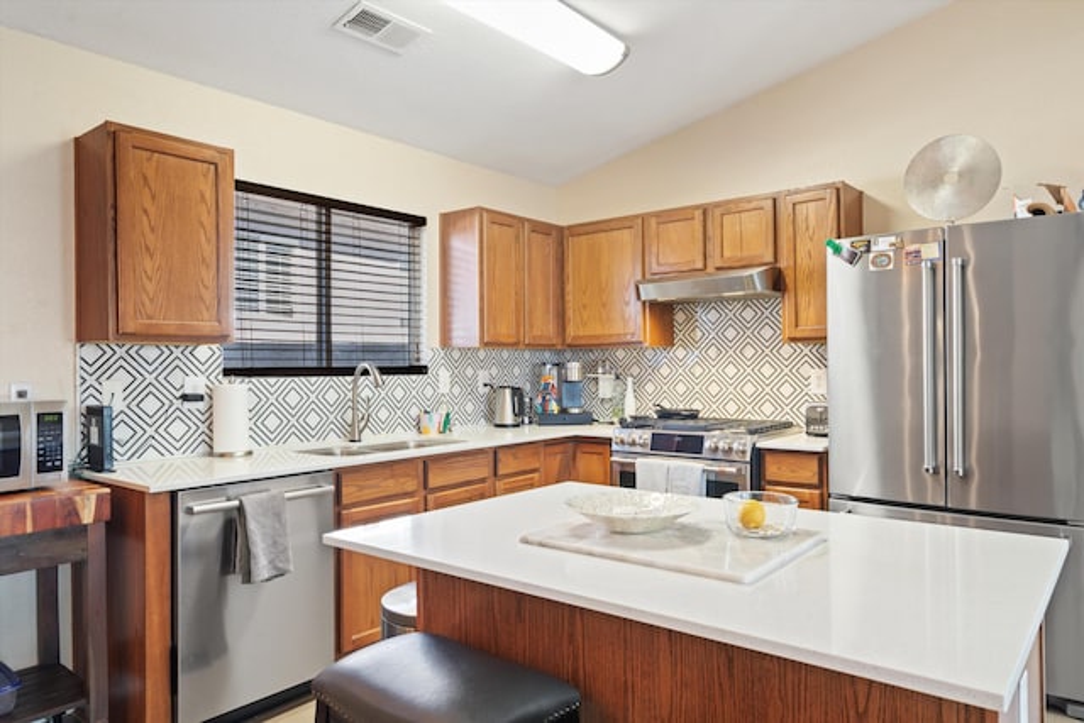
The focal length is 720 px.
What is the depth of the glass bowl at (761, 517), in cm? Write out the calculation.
Edge pixels: (724, 511), (797, 511)
Physical span ≈ 16.9 cm
Span in the image = 797 − 724 = 73 px
Depth = focal length × physical span / span in the image = 720 × 16.9 / 73 = 166.7 cm
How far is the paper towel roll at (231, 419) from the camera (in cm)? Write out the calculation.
Edge pixels: (230, 382), (231, 456)
Physical span ≈ 32.3 cm
Span in the image = √((231 − 230)² + (456 − 382)²) = 74 px
Depth = focal length × physical span / span in the image = 720 × 32.3 / 74 = 314.3 cm
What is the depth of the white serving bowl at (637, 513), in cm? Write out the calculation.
Edge pixels: (567, 503), (692, 509)
Physical span ≈ 30.2 cm
Span in the image = √((692 − 567)² + (509 − 503)²) = 125 px
Depth = focal length × physical span / span in the image = 720 × 30.2 / 125 = 174.0 cm
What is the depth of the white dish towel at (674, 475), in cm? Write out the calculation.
Edge pixels: (635, 472), (706, 480)
Physical span ≈ 36.8 cm
Span in the image = √((706 − 635)² + (480 − 472)²) = 71 px
Depth = focal length × physical span / span in the image = 720 × 36.8 / 71 = 373.2 cm
